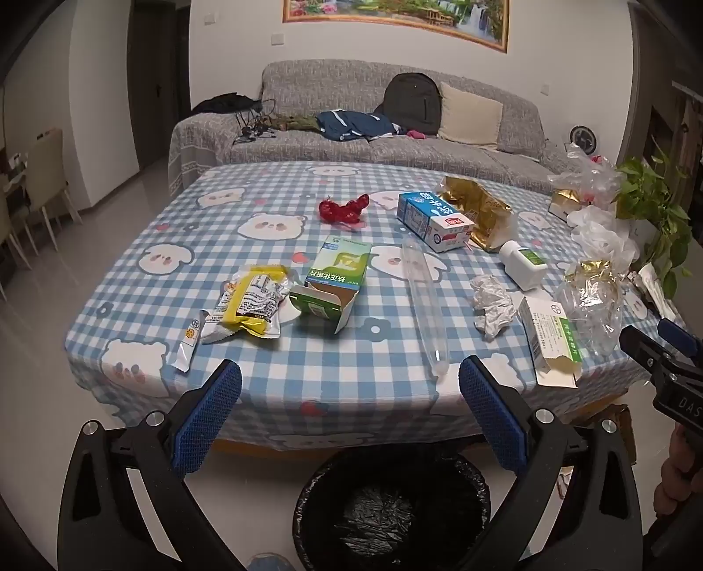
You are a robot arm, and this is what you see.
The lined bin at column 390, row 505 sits 44.4 cm from the camera.
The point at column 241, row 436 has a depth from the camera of 27.7 cm.
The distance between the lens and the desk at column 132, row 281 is 28.5 cm.
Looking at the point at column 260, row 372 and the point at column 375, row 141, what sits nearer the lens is the point at column 260, row 372.
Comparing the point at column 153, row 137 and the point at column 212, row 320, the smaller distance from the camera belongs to the point at column 212, row 320.
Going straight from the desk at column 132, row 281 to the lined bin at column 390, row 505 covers 64.2 cm.
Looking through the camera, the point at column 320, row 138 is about 106.0 cm away.
